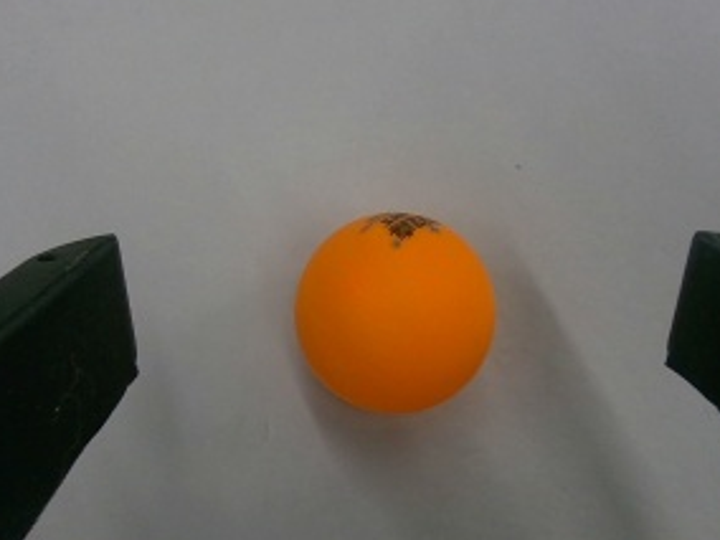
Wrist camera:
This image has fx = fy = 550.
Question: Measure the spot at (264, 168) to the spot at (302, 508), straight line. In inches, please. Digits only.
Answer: 3

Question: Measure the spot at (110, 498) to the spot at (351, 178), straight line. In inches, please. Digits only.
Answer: 4

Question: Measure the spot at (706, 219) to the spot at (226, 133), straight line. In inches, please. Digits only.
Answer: 5

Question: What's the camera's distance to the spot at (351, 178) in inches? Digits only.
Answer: 6

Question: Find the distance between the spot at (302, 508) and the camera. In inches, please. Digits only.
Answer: 5

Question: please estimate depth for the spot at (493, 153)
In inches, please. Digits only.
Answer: 6

